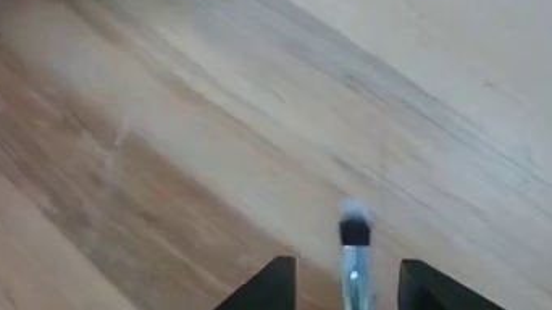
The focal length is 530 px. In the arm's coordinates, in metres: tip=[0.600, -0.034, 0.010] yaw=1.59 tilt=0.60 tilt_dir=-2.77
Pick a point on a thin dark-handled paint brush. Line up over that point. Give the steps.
Thin dark-handled paint brush: pixel (354, 299)
Where the gripper would land: (359, 281)
Error right in the image ≈ -0.001 m
Error up in the image ≈ -0.004 m
Image right, in the arm's axes = (cos(yaw), sin(yaw)) = (cos(1.59), sin(1.59)) = (-0.019, 1.000)
Image up, in the arm's axes = (-sin(yaw), cos(yaw)) = (-1.000, -0.019)
Move = error right * image right + error up * image up = -0.001 * (-0.019, 1.000) + (-0.004) * (-1.000, -0.019) = (0.004, -0.001) m
Goal = tip + move = (0.600, -0.034) + (0.004, -0.001) = (0.604, -0.035) m
Length of the move = sqrt(0.004^2 + (-0.001)^2) = 0.004 m
Lined up before the move (within 0.02 m)? 0.004 < 0.02, so yes
